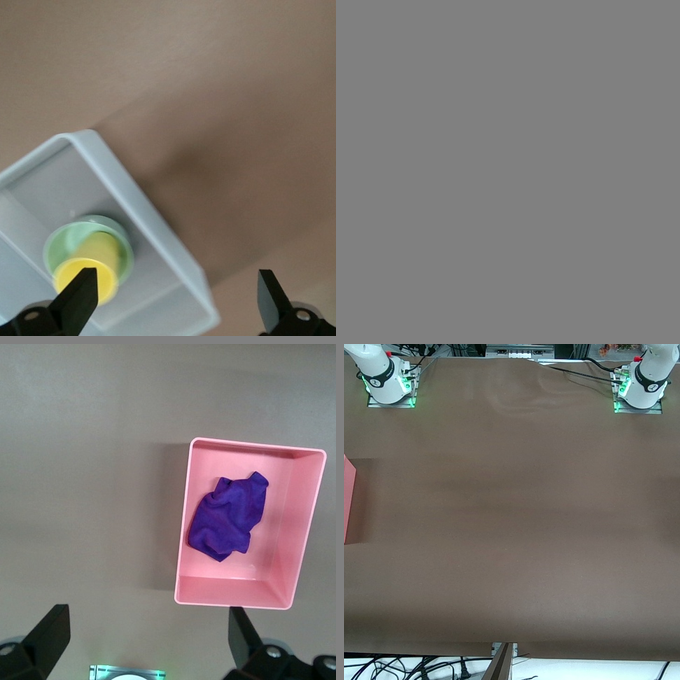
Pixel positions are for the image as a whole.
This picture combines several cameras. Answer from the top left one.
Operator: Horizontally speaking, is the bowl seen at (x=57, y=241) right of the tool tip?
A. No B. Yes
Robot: A
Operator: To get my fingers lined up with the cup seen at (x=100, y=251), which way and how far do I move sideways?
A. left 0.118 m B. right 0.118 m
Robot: A
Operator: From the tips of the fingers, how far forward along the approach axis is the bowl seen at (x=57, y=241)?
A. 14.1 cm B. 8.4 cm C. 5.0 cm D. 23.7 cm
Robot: D
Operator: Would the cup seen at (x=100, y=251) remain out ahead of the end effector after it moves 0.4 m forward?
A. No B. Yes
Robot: A
